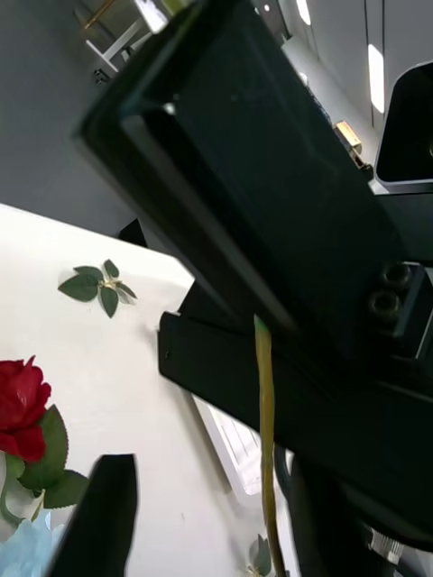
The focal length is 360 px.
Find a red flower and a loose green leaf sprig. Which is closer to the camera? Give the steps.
Red flower: at (20, 407), depth ≈ 29.5 cm
Loose green leaf sprig: at (97, 284), depth ≈ 57.3 cm
Comparison: 29.5 < 57.3
Closer: red flower
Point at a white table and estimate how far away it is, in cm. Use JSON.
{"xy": [117, 379], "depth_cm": 50.3}
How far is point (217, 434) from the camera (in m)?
0.573
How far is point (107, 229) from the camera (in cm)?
235.6
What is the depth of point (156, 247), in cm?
229.9
